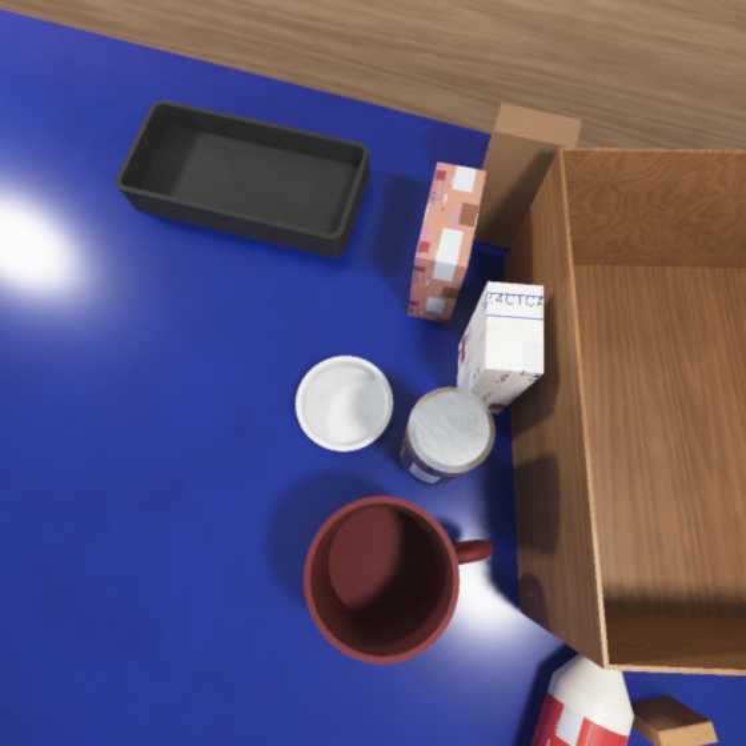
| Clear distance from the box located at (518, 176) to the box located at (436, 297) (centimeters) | 0.8 |
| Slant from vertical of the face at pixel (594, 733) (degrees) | 82 |
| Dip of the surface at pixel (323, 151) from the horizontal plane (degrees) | 89 |
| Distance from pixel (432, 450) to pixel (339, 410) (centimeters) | 15.5 |
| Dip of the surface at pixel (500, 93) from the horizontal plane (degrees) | 90 |
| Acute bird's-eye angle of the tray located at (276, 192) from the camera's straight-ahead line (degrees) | 72 |
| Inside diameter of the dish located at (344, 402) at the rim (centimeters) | 7.4 |
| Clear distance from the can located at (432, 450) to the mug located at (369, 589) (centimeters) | 2.3 |
